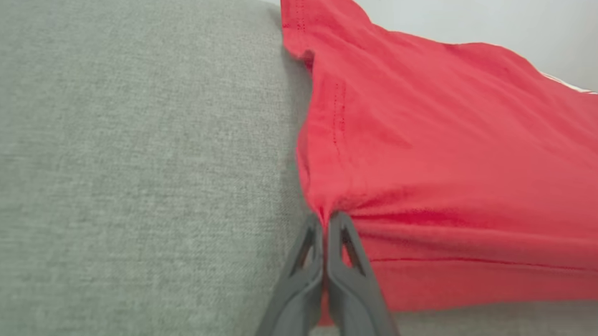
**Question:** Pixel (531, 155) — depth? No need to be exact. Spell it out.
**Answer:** twenty-one centimetres

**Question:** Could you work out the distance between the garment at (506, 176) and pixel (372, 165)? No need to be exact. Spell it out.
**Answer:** eight centimetres

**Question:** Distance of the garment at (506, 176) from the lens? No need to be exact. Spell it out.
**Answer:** eighteen centimetres

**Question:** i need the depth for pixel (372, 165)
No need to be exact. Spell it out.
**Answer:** sixteen centimetres

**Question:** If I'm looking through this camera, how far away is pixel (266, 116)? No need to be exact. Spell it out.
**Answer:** nineteen centimetres

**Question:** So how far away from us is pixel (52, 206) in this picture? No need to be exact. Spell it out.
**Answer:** thirteen centimetres

